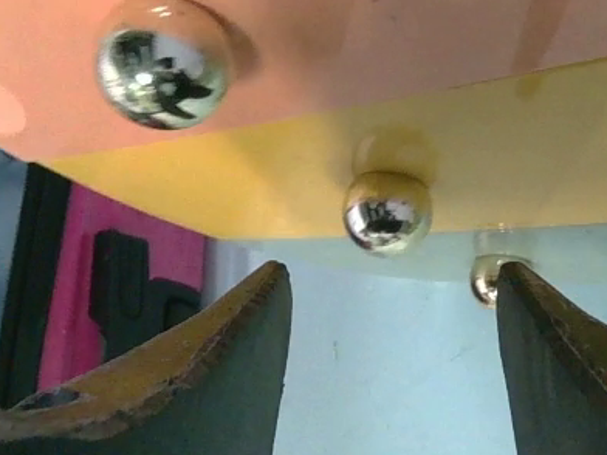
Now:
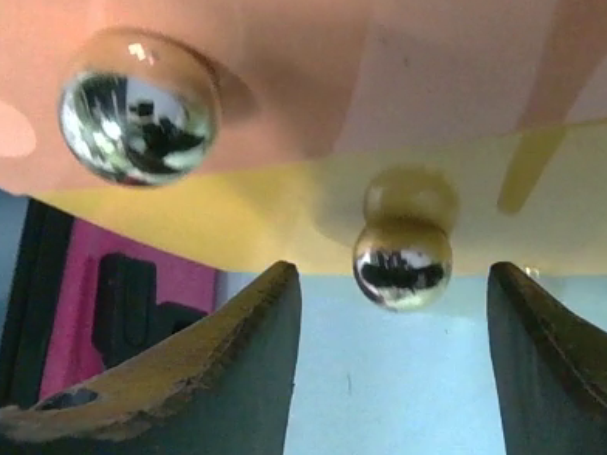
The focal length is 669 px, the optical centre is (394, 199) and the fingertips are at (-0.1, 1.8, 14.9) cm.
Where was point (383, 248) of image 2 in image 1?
[370, 198]
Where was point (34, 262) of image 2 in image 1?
[32, 236]
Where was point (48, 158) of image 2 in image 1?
[57, 124]
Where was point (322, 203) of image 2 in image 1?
[314, 160]
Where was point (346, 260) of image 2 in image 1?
[335, 215]
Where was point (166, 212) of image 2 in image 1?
[166, 175]
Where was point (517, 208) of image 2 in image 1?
[492, 158]
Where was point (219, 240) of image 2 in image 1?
[214, 204]
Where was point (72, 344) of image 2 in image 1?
[69, 318]
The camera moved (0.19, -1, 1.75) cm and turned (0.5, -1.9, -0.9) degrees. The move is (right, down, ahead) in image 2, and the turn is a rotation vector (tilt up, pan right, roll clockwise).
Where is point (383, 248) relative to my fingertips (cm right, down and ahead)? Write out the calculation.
In image 1: (370, 198)
Lens distortion: small
Without the rotation = (370, 198) rotated by (-0.5, 1.9, 0.9) degrees = (392, 204)
Disparity in y = 204 - 248 = -44 px
Pixels from centre = 204 - 199 = 5 px
Depth = (focal length · move down - pixels from centre · move ahead) / disparity = (669 · (-1) - 5 · 1.75) / (-44) = (-669 - 8.75) / (-44) = -677.75 / (-44) = 15.4 cm
Right of the camera = (x - centre x) · depth / focal length = (383 - 394) · 15.4 / 669 = -0.3 cm
Down from the camera = (y - centre y) · depth / focal length = (248 - 199) · 15.4 / 669 = 1.1 cm
From the fingertips = (right, down, depth) - fingertips = (-0.3, 1.1, 15.4) - (-0.1, 1.8, 14.9) = (-0.2, -0.7, 0.5) cm
Between the fingers? maybe
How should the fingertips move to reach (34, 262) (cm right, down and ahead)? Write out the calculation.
In image 1: (32, 236)
Lens distortion: small
Without the rotation = (32, 236) rotated by (-0.5, 1.9, 0.9) degrees = (59, 236)
Disparity in y = 236 - 262 = -26 px
Pixels from centre = 236 - 199 = 37 px
Depth = (focal length · move down - pixels from centre · move ahead) / disparity = (669 · (-1) - 37 · 1.75) / (-26) = (-669 - 64.75) / (-26) = -733.75 / (-26) = 28.2 cm
Right of the camera = (x - centre x) · depth / focal length = (34 - 394) · 28.2 / 669 = -15.2 cm
Down from the camera = (y - centre y) · depth / focal length = (262 - 199) · 28.2 / 669 = 2.7 cm
From the fingertips = (right, down, depth) - fingertips = (-15.2, 2.7, 28.2) - (-0.1, 1.8, 14.9) = (-15.1, 0.9, 13.3) cm
Between the fingers? no
